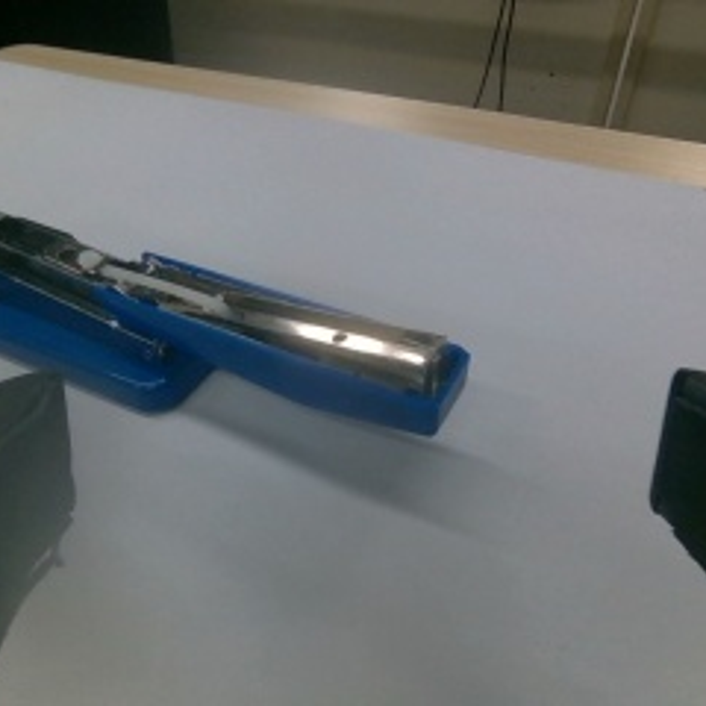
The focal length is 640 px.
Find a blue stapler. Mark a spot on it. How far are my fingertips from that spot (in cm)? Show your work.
Where the fingertips would meet: at (352, 389), depth ≈ 11.2 cm
Blue stapler: at (130, 325), depth ≈ 20.0 cm
Forward = object depth - fingertip depth = 20.0 - 11.2 = 8.8 cm
Right of the fingertips ≈ -6.2 cm
Down from the fingertips ≈ -1.5 cm
Straight-line distance = √(forward² + right² + down²) = √(8.8² + (-6.2)² + (-1.5)²) = 10.9 cm
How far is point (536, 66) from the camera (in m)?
1.283
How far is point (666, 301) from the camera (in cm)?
22.7
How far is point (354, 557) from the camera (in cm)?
16.0
